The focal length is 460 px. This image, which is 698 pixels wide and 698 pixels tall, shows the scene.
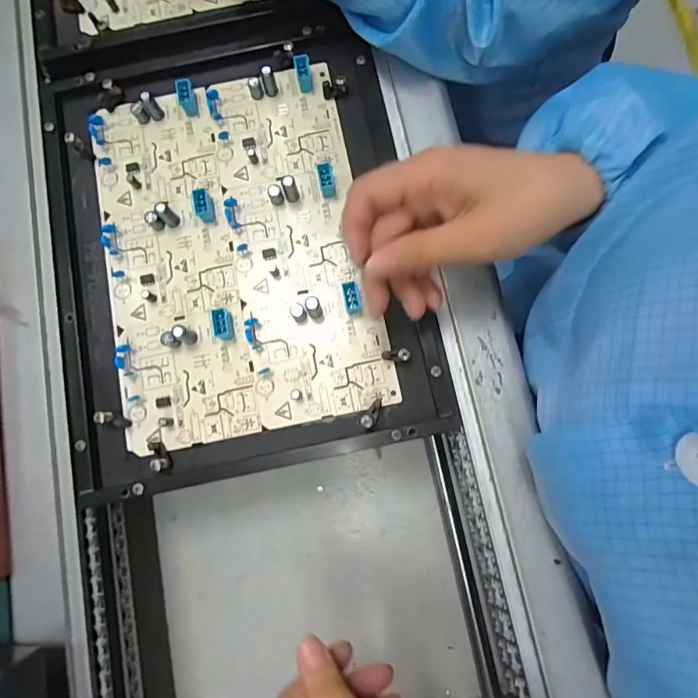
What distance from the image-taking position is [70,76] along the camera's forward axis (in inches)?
13.69

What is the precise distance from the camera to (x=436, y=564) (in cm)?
38.9

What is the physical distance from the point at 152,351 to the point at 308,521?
0.651 ft

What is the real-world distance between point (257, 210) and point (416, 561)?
316mm

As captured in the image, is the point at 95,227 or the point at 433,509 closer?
the point at 95,227

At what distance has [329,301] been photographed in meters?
0.323

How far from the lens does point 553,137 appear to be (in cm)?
25.3

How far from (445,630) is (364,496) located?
0.416 feet

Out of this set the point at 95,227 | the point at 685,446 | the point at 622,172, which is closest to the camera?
the point at 685,446

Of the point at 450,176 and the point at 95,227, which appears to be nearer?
the point at 450,176

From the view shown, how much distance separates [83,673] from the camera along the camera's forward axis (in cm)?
28.4

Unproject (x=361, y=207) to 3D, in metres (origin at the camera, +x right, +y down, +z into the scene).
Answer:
(0.007, -0.077, 0.247)

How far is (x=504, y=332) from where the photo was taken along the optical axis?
30.8 centimetres

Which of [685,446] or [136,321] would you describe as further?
[136,321]

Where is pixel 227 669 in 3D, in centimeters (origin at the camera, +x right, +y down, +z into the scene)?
(-10.4, 27.4, 39.0)

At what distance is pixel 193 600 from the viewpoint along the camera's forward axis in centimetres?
39.2

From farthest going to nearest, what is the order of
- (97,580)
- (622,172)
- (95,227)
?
(95,227) → (97,580) → (622,172)

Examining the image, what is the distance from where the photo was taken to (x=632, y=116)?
0.218m

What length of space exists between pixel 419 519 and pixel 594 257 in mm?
255

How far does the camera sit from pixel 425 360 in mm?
313

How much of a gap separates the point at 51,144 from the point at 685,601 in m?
0.454

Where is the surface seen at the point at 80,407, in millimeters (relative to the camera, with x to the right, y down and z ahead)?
(-181, 40, 306)

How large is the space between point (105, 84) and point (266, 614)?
1.456ft
